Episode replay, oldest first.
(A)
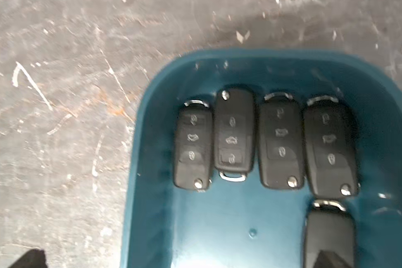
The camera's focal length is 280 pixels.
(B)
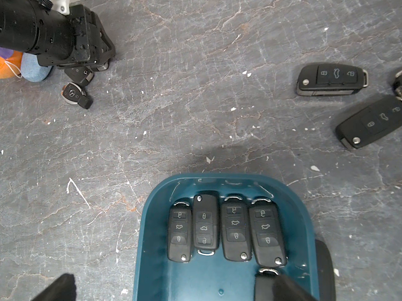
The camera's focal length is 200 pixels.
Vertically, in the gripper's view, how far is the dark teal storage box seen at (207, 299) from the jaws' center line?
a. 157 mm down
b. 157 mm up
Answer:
a
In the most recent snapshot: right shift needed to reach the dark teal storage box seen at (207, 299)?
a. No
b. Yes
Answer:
b
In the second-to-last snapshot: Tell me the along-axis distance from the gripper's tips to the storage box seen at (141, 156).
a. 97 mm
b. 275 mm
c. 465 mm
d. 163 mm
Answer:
a
